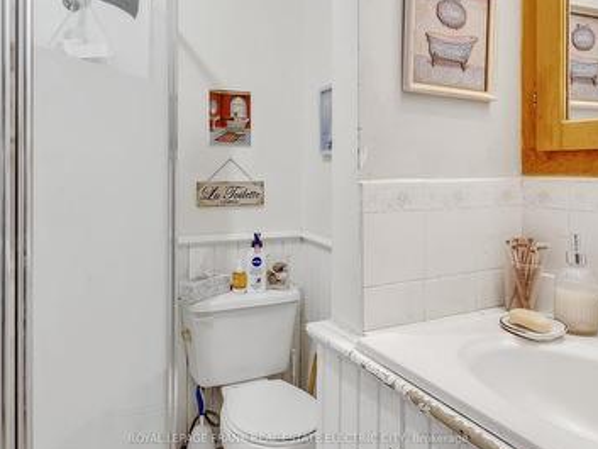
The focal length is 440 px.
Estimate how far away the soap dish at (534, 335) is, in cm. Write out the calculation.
Opposite edges: (499, 324), (565, 333)
True size ≈ 12.9 cm
Size in pixels = √((565 − 499)² + (333 − 324)²) = 67 px
Distance = focal length × true size / size in pixels = 440 × 12.9 / 67 = 84.7 cm
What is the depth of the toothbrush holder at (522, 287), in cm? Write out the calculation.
Opposite edges: (525, 264), (526, 308)
True size ≈ 10.0 cm
Size in pixels = √((526 − 525)² + (308 − 264)²) = 44 px
Distance = focal length × true size / size in pixels = 440 × 10.0 / 44 = 100.0 cm
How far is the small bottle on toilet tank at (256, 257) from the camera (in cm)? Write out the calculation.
Opposite edges: (256, 232), (256, 290)
True size ≈ 23.1 cm
Size in pixels = 290 − 232 = 58 px
Distance = focal length × true size / size in pixels = 440 × 23.1 / 58 = 175.2 cm
